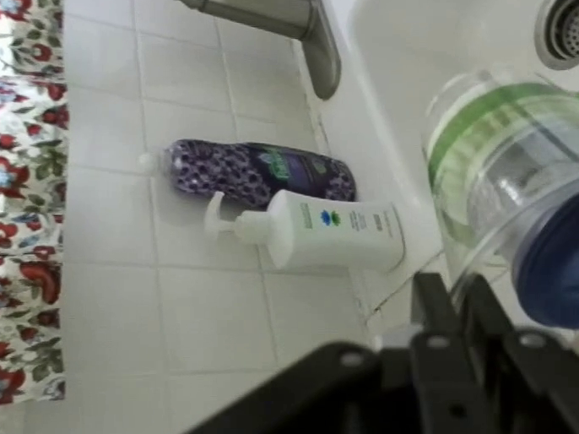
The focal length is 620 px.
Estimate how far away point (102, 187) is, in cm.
63.7
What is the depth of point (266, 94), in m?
0.842
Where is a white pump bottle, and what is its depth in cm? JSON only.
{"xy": [339, 229], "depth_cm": 61.6}
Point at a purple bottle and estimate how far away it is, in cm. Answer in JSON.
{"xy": [258, 171], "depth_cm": 68.2}
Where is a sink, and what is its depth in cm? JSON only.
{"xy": [402, 35], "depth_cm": 82.6}
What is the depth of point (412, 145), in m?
0.701
